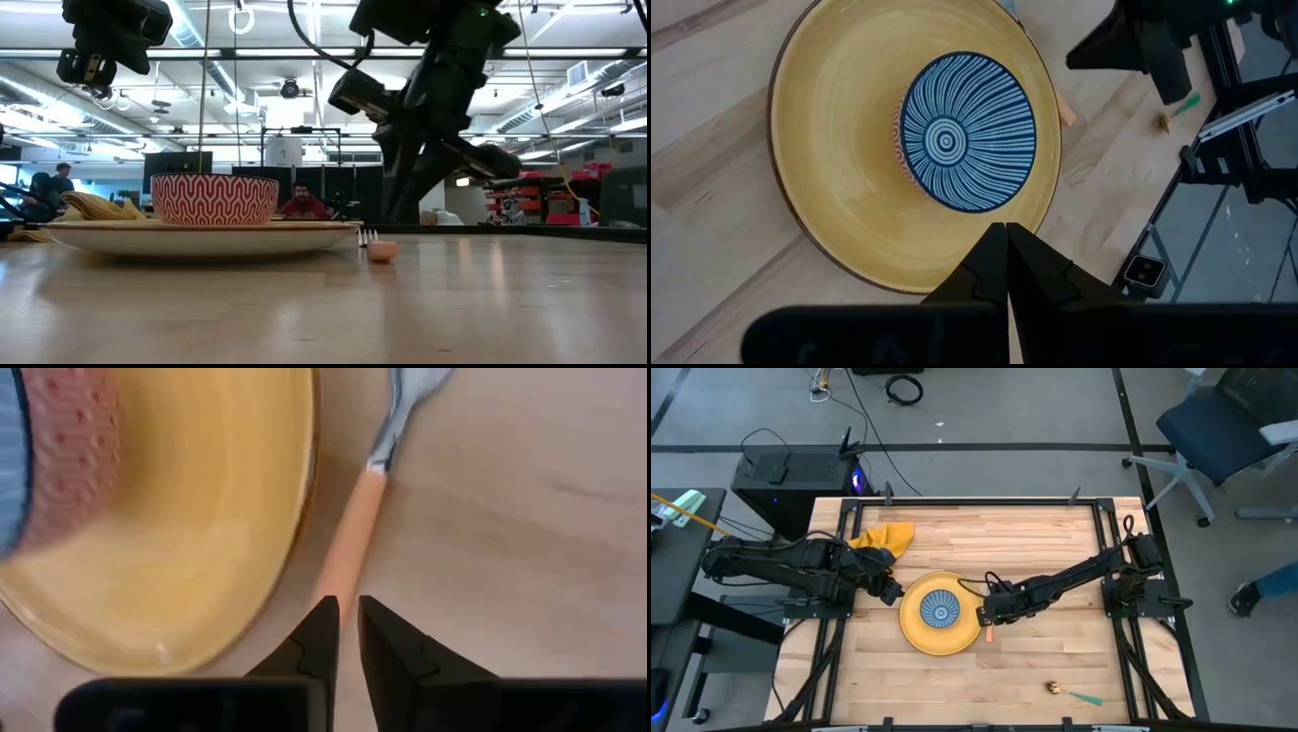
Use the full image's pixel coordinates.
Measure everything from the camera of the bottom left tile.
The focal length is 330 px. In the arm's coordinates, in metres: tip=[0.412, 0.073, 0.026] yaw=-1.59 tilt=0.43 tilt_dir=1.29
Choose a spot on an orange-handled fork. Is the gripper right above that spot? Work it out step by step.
Orange-handled fork: pixel (353, 534)
Where the gripper would land: (378, 578)
Error right in the image ≈ -0.010 m
Error up in the image ≈ 0.019 m
Image right, in the arm's axes = (cos(yaw), sin(yaw)) = (cos(-1.59), sin(-1.59)) = (-0.019, -1.000)
Image up, in the arm's axes = (-sin(yaw), cos(yaw)) = (1.000, -0.019)
Move = error right × image right + error up × image up = -0.010 × (-0.019, -1.000) + 0.019 × (1.000, -0.019) = (0.019, 0.010) m
New position = tip + move = (0.412, 0.073) + (0.019, 0.010) = (0.431, 0.083) m
Length of the move = √(0.019² + 0.010²) = 0.021 m
Lined up (within 0.02 m)? 0.021 ≥ 0.02, so no
